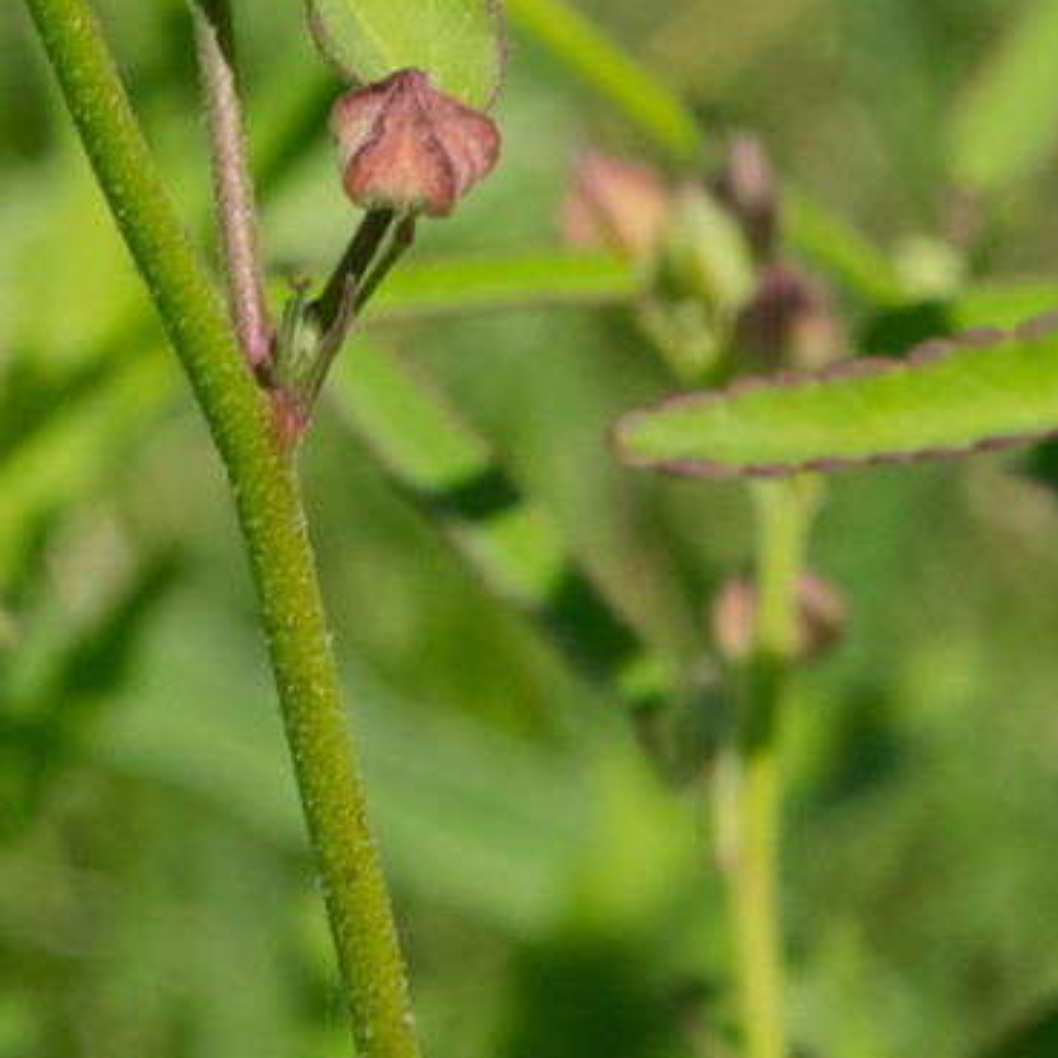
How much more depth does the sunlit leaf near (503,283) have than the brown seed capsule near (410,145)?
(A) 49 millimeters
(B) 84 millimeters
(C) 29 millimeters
A
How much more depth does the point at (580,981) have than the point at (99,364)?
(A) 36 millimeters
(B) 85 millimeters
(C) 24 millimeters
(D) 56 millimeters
A
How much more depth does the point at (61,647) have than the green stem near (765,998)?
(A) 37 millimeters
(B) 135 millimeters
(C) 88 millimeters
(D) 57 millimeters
D
